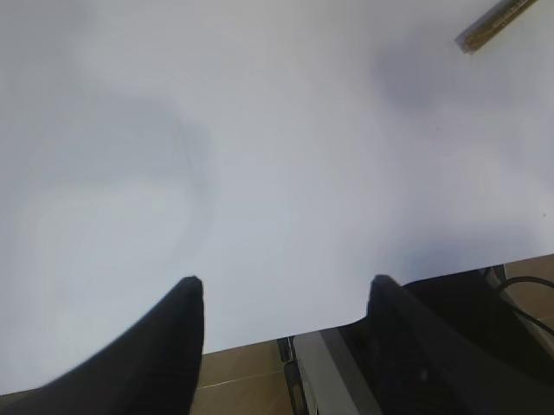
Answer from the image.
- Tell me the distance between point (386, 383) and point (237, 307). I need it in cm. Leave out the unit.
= 25.2
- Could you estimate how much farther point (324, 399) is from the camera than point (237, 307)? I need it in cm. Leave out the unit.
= 36.9
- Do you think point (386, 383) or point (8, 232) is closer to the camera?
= point (386, 383)
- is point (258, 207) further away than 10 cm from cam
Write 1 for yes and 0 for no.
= 1
